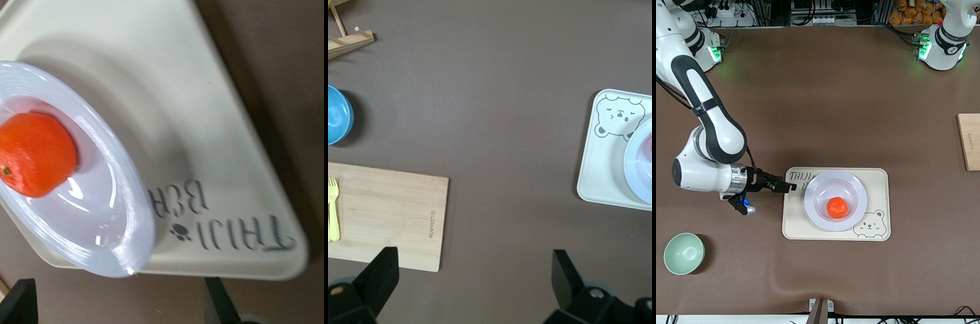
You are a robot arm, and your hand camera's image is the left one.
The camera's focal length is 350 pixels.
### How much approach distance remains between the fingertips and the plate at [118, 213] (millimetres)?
Close to 164 millimetres.

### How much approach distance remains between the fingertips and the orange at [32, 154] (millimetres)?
Close to 121 millimetres.

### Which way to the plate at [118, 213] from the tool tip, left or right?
Easy: left.

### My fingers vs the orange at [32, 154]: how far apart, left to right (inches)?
Best guess: 3.0 inches to the left.

